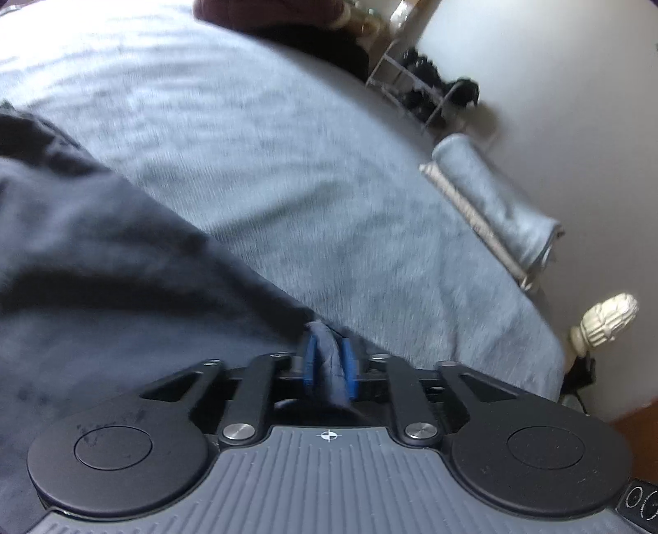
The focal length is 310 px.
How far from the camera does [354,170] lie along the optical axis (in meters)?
0.309

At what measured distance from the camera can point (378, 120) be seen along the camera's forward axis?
0.471 meters

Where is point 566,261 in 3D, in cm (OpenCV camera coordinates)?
(111.5, -3.6, 114.1)

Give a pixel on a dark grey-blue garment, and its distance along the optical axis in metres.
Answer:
(103, 263), 0.120 metres

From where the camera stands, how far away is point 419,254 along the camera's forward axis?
270 mm

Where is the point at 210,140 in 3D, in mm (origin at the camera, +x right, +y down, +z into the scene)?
(-106, -113, 238)

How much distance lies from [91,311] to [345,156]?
284mm

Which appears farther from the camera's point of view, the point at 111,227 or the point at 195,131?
the point at 195,131

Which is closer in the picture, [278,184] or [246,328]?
[246,328]

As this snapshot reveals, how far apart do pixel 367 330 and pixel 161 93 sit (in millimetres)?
313

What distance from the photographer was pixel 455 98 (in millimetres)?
1150

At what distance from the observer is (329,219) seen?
242mm

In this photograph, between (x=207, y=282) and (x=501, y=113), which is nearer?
(x=207, y=282)

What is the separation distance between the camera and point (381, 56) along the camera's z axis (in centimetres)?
136.8

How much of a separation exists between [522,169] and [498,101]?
347 millimetres

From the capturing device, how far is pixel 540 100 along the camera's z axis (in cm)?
98.0

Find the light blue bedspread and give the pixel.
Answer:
(255, 156)

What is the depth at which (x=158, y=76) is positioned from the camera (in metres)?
0.272

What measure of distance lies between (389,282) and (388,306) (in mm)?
23
